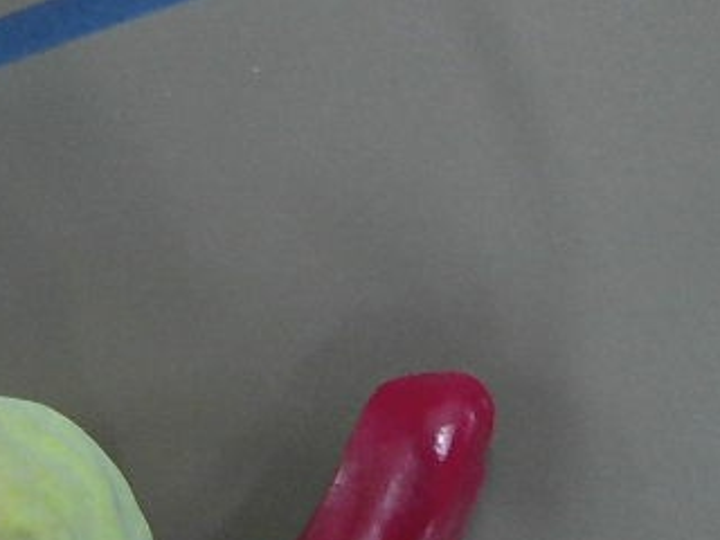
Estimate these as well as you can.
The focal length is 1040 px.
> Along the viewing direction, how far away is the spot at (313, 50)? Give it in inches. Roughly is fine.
9
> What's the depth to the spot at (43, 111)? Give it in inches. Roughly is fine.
9
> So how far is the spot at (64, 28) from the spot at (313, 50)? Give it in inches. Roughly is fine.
2
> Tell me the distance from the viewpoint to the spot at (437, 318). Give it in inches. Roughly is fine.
9
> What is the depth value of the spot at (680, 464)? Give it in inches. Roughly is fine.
9
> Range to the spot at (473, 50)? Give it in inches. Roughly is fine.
9
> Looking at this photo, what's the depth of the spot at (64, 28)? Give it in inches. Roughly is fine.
9
